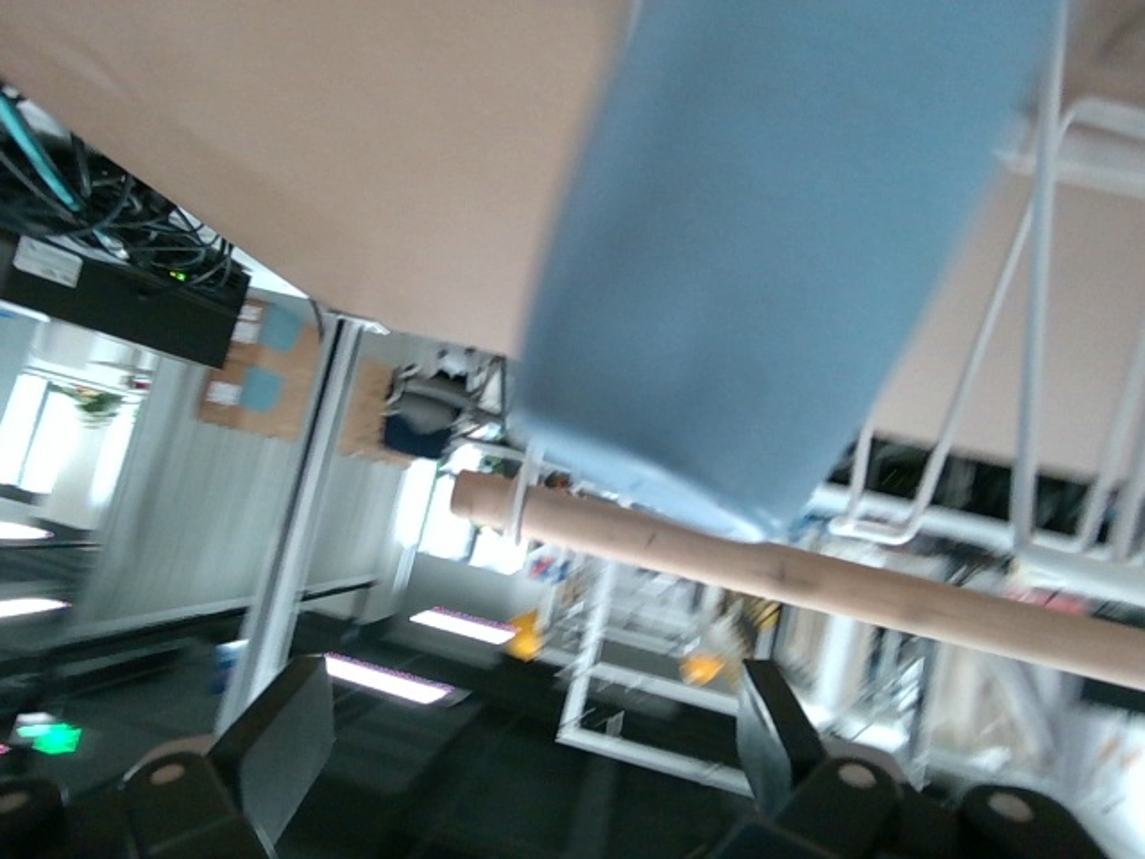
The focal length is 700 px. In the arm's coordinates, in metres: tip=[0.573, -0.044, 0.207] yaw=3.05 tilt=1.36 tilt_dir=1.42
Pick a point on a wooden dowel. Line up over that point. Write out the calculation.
Wooden dowel: at (1083, 645)
Where the gripper would land: (576, 533)
Offset right in the picture: about 0.119 m
Offset up in the picture: about 0.008 m, after correcting for the viewing angle (in raw pixels, the point is below the landing spot)
Picture right, in the arm's axes = (cos(yaw), sin(yaw)) = (cos(3.05), sin(3.05)) = (-0.996, 0.091)
Picture up, in the arm's axes = (-sin(yaw), cos(yaw)) = (-0.091, -0.996)
Move = offset right * picture right + offset up * picture up = 0.119 * (-0.996, 0.091) + 0.008 * (-0.091, -0.996) = (-0.119, 0.003) m
Goal = tip + move = (0.573, -0.044) + (-0.119, 0.003) = (0.454, -0.041) m
Distance to move = sqrt((-0.119)^2 + 0.003^2) = 0.119 m
Lined up before moving (within 0.02 m)? 0.119 >= 0.02, so no
